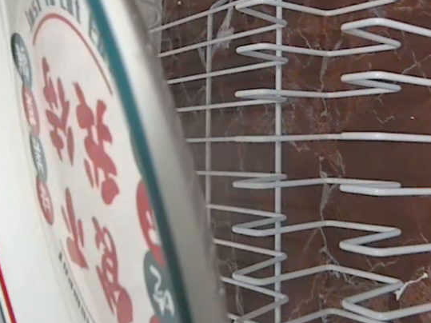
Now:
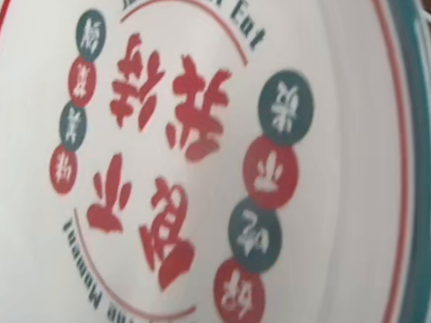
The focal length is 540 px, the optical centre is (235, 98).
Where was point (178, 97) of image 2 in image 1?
moved
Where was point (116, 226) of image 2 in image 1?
moved
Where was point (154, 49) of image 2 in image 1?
moved
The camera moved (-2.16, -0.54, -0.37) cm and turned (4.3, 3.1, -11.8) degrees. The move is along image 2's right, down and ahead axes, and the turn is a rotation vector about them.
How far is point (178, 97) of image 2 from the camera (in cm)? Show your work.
Match in image 1: it moved, so can't triangulate
Depth ≈ 16.5 cm
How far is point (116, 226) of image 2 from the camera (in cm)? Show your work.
Match in image 1: it moved, so can't triangulate
Depth ≈ 17.8 cm
